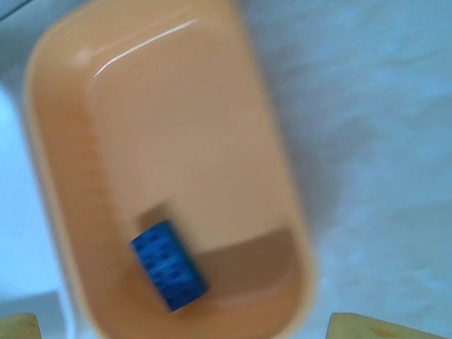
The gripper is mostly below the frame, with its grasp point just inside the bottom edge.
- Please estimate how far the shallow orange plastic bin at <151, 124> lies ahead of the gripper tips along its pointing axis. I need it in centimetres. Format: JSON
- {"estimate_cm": 23.4}
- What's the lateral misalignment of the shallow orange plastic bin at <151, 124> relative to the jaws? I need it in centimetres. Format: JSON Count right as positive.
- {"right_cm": -2.3}
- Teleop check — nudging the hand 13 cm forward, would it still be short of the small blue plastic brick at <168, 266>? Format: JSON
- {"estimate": true}
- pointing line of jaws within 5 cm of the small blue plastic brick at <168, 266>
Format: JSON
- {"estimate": false}
